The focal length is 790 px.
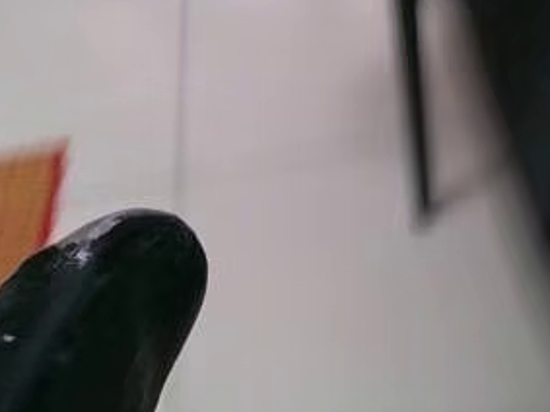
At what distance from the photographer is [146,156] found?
97.6 centimetres

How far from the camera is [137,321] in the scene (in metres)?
0.086

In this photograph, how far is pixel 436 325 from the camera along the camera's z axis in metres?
0.838

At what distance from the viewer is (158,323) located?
0.093 meters

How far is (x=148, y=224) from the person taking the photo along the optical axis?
0.314ft

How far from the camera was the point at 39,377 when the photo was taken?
6.7cm

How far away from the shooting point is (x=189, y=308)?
105mm

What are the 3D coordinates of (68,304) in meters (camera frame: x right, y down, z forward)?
(-0.018, 0.009, 0.074)

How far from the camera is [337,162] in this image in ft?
3.060

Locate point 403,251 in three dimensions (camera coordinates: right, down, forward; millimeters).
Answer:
(143, 50, 865)

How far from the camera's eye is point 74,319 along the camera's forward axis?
0.240 ft
